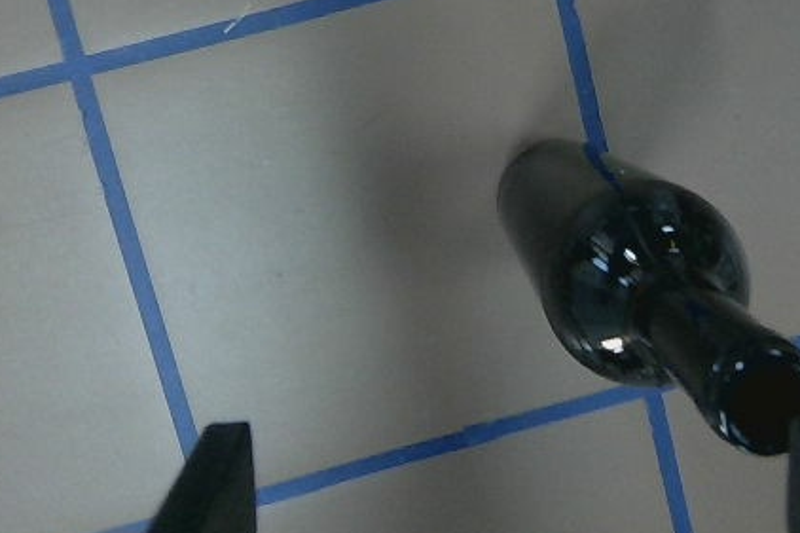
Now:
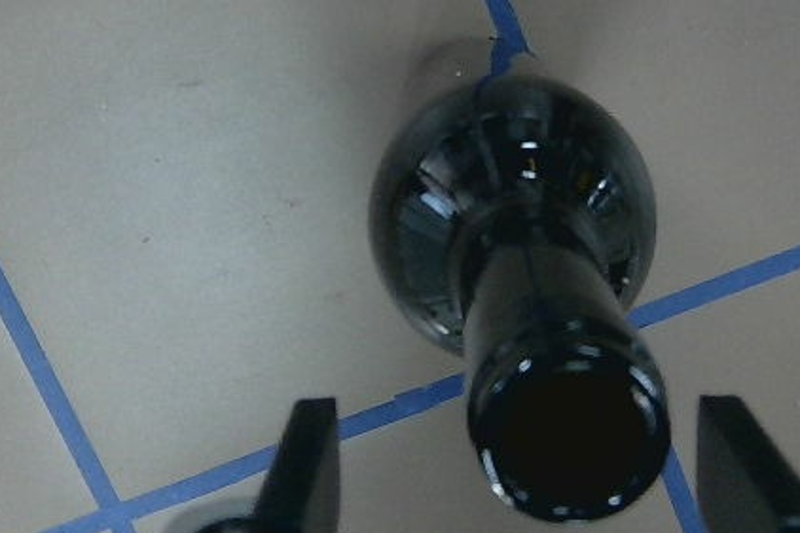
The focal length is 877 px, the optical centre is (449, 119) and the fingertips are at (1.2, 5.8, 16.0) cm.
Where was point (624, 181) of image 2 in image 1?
[733, 260]
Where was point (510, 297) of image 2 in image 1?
[701, 322]
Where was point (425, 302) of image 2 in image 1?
[584, 329]
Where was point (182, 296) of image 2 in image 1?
[299, 328]
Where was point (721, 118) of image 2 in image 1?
[750, 226]
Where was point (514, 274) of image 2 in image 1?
[696, 308]
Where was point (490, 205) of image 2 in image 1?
[652, 271]
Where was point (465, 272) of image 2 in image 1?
[637, 308]
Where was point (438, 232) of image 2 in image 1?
[601, 283]
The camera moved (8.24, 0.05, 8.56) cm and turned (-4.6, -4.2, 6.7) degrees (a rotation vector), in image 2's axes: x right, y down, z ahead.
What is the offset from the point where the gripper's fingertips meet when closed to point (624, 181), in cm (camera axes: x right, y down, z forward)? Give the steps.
Match in image 1: (733, 260)
Lens distortion: small
Corrected for the turn = (733, 260) rotated by (4.6, 4.2, -6.7) degrees = (814, 153)
Disparity in x = 814 − 624 = 190 px
Pixels from centre = 814 − 449 = 365 px
Depth = (focal length × move right − pixels from centre × move ahead) / disparity = (877 × 8.24 − 365 × 8.56) / 190 = (7226.48 − 3124.4) / 190 = 4102.08 / 190 = 21.6 cm
Right of the camera = (x − centre x) × depth / focal length = (624 − 449) × 21.6 / 877 = 4.3 cm
Down from the camera = (y − centre y) × depth / focal length = (181 − 119) × 21.6 / 877 = 1.5 cm
Offset = (right, down, depth) − fingertips = (4.3, 1.5, 21.6) − (1.2, 5.8, 16.0) = (3.1, -4.3, 5.6) cm
Between the fingers? no
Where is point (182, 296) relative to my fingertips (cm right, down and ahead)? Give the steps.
Match in image 1: (299, 328)
Lens distortion: small
Corrected for the turn = (299, 328) rotated by (4.6, 4.2, -6.7) degrees = (387, 265)
Disparity in x = 387 − 182 = 205 px
Pixels from centre = 387 − 449 = -62 px
Depth = (focal length × move right − pixels from centre × move ahead) / disparity = (877 × 8.24 − (-62) × 8.56) / 205 = (7226.48 − (-530.72)) / 205 = 7757.2 / 205 = 37.8 cm
Right of the camera = (x − centre x) × depth / focal length = (182 − 449) × 37.8 / 877 = -11.5 cm
Down from the camera = (y − centre y) × depth / focal length = (296 − 119) × 37.8 / 877 = 7.6 cm
Offset = (right, down, depth) − fingertips = (-11.5, 7.6, 37.8) − (1.2, 5.8, 16.0) = (-12.7, 1.8, 21.8) cm
Between the fingers? no
